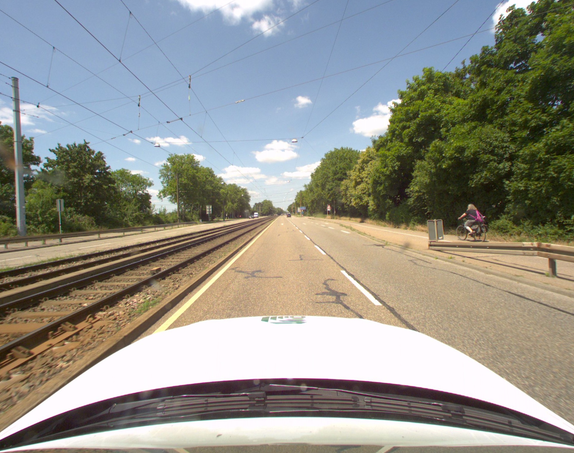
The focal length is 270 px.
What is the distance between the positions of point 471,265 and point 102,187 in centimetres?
3562

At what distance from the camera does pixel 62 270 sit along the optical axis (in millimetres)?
8620

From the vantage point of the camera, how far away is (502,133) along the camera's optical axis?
40.6 ft

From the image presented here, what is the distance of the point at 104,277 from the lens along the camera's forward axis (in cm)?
673

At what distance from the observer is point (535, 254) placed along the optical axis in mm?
6360

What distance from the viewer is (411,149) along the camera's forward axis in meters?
20.6

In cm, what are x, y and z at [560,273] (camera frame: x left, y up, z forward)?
(-629, -104, 651)

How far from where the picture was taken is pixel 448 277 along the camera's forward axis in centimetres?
676

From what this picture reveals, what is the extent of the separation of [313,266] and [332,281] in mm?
1769

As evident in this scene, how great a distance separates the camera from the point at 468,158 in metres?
12.9

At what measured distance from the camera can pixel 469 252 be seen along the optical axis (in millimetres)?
8547

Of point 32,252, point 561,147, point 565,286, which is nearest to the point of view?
point 565,286

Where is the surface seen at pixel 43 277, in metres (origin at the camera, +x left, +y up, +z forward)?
(6.79, -1.40, 7.51)

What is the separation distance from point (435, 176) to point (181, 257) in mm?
13803

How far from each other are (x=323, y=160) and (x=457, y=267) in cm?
6667

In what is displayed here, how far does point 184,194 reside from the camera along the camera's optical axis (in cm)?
6374

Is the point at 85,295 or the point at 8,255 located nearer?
the point at 85,295

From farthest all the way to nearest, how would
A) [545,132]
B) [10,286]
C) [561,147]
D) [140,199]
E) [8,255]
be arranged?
[140,199] > [8,255] > [545,132] > [561,147] > [10,286]

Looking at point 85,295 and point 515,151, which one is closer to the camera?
point 85,295

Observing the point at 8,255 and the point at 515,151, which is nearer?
the point at 515,151

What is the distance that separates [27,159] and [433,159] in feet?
105

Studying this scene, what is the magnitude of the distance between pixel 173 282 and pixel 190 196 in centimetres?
6332

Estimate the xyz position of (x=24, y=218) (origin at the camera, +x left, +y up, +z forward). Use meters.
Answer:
(20.65, 0.63, 20.86)
